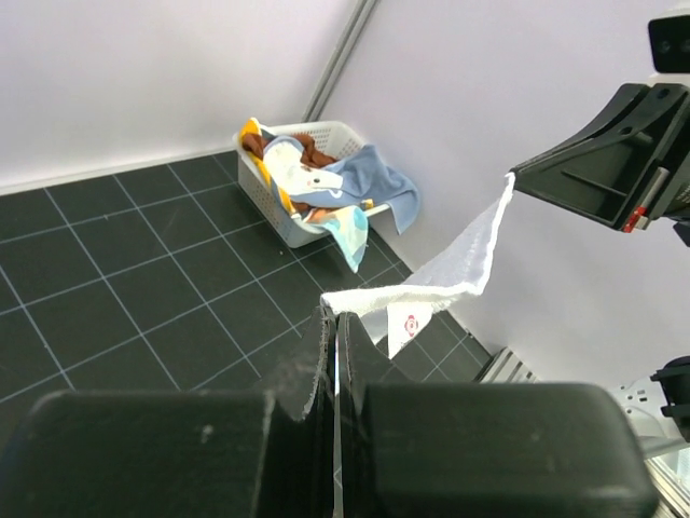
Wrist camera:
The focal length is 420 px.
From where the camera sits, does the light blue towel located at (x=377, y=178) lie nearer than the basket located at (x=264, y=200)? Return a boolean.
false
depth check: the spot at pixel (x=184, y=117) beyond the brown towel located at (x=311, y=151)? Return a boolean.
false
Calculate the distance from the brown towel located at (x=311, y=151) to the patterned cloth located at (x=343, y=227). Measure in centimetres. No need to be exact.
27 cm
